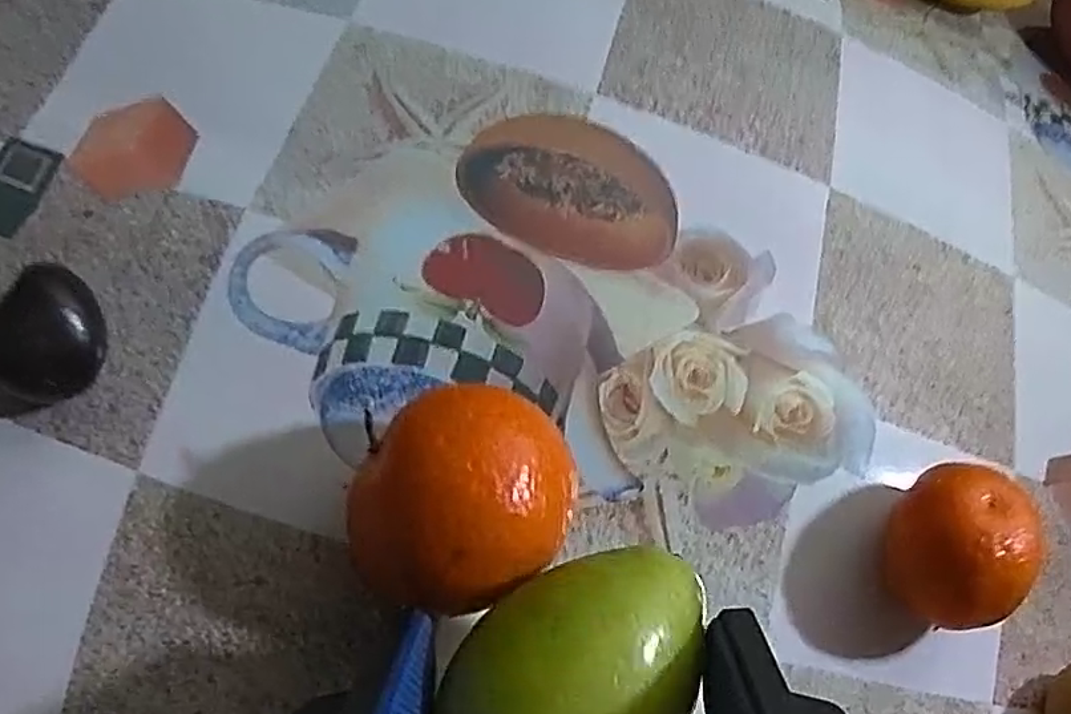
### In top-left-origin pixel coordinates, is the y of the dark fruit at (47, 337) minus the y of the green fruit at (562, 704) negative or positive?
negative

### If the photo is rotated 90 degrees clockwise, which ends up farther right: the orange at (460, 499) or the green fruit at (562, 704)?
the orange

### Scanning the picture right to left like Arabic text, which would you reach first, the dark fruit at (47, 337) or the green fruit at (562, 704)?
the green fruit

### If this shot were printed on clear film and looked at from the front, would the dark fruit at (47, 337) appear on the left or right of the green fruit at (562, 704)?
left

